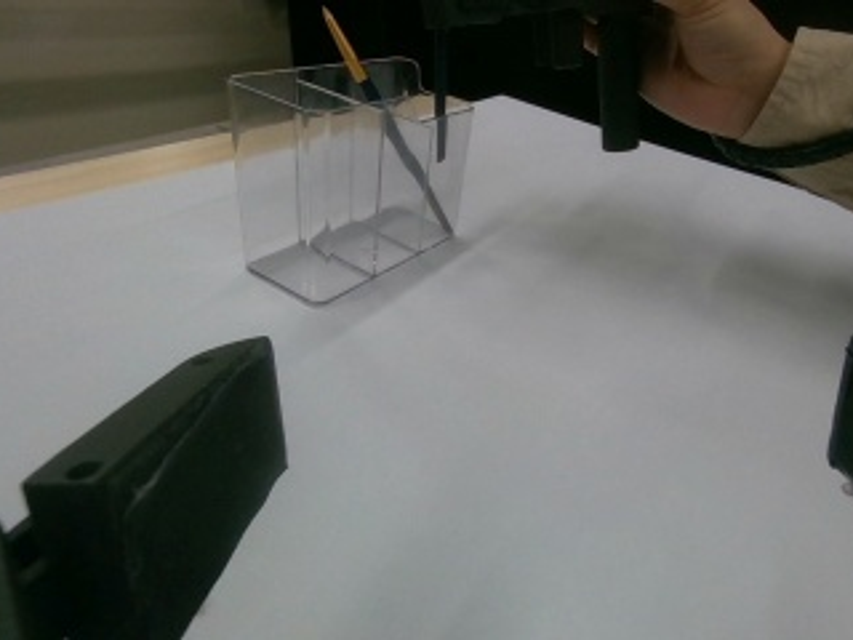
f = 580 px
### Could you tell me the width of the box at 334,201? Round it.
Approx. 0.13 m

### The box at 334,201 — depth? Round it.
Approx. 0.28 m

